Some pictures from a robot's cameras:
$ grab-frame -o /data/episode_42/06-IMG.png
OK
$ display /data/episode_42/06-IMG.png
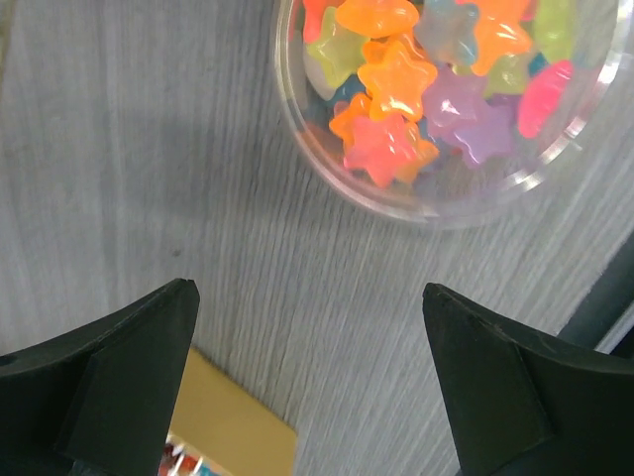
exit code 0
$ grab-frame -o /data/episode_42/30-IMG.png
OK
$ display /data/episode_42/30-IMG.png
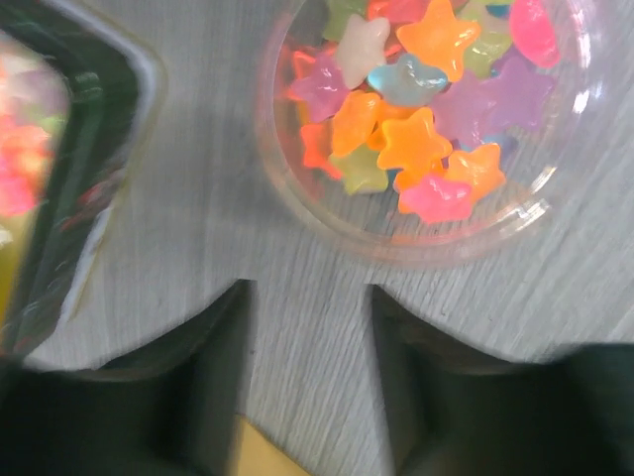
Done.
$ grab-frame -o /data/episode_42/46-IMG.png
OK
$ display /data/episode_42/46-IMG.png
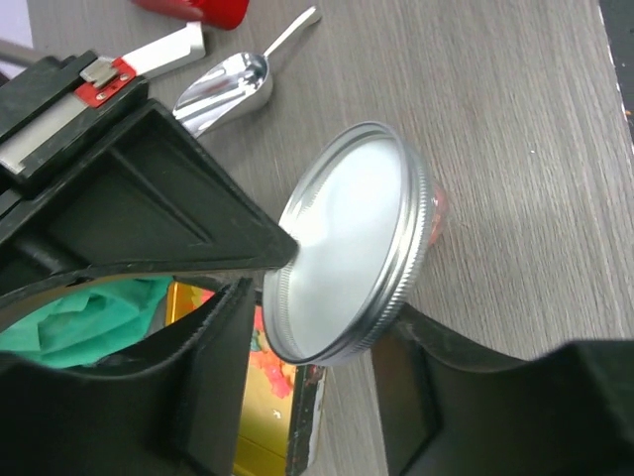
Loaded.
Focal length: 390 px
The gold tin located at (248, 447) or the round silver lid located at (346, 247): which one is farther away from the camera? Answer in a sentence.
Between the gold tin located at (248, 447) and the round silver lid located at (346, 247), the one lying at greater depth is the gold tin.

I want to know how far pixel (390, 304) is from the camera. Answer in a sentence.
The depth at pixel (390, 304) is 11.0 cm.

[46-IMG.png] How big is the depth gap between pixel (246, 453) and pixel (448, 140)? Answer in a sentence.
How much farther pixel (246, 453) is than pixel (448, 140) from the camera: 9.1 cm.

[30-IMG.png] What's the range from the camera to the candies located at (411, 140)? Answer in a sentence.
The depth of the candies located at (411, 140) is 11.5 cm.

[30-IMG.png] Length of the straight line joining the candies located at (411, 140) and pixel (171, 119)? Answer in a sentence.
The distance separating the candies located at (411, 140) and pixel (171, 119) is roughly 10.1 cm.

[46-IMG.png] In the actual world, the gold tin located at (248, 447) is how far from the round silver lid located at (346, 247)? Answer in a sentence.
Measured point to point, the gold tin located at (248, 447) and the round silver lid located at (346, 247) are 35.8 cm apart.

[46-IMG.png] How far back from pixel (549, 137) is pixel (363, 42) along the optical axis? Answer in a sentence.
The front-to-back separation from pixel (549, 137) back to pixel (363, 42) is 6.6 cm.

